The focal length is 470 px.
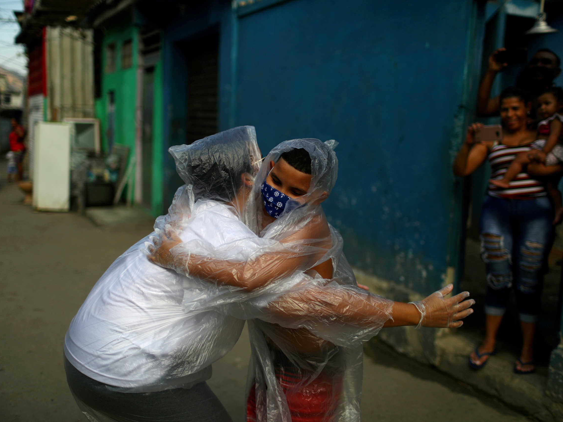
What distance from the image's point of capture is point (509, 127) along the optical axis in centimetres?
288

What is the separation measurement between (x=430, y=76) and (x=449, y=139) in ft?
1.66

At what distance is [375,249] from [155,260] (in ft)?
8.64

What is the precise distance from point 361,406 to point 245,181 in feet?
5.94

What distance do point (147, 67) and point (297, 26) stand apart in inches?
183

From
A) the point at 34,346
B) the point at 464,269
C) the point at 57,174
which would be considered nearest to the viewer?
the point at 34,346

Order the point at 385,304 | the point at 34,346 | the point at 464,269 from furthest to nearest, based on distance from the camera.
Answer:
the point at 464,269
the point at 34,346
the point at 385,304

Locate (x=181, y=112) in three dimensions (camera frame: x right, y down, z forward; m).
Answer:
(-1.62, -1.60, 7.68)

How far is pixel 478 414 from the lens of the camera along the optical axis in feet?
8.75

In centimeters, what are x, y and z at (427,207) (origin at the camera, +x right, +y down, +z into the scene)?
(104, -3, 333)

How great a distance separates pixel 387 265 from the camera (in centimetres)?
371

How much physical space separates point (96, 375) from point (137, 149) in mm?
8072

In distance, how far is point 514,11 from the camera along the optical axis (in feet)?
16.5

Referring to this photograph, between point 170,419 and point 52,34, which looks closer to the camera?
point 170,419

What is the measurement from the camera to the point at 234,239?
138 cm

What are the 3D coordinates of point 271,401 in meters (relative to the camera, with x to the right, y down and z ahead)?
(-0.03, 0.63, 1.54)

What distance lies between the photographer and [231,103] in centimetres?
588

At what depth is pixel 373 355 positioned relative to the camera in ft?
11.3

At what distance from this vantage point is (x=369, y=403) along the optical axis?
9.19 feet

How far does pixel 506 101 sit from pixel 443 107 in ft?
1.54

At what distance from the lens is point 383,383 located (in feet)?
9.99

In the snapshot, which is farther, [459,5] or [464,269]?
[464,269]

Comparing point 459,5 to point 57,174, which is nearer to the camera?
point 459,5
